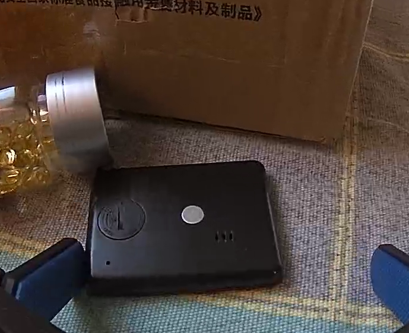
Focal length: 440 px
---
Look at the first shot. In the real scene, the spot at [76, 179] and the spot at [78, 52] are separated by 5.2 cm, point to point.
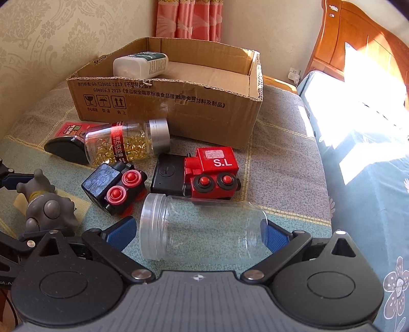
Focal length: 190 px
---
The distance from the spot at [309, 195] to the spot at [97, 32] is 64.8 cm.
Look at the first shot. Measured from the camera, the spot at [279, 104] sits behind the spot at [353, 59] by 2.4 cm.
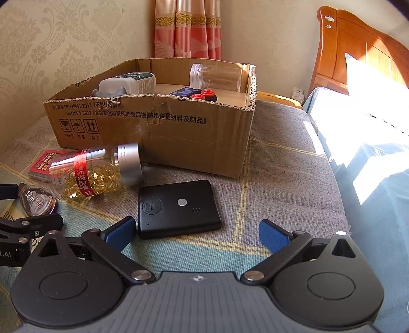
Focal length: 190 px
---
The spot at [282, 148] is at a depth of 23.6 cm.
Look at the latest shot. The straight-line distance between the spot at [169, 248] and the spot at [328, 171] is 21.2 cm.
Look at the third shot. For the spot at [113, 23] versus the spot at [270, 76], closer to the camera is the spot at [113, 23].
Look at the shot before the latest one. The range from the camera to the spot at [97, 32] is 38.2 cm.
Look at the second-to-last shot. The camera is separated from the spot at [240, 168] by 22.1 cm.
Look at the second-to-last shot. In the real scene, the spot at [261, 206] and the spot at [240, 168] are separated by 5.2 cm, point to point.
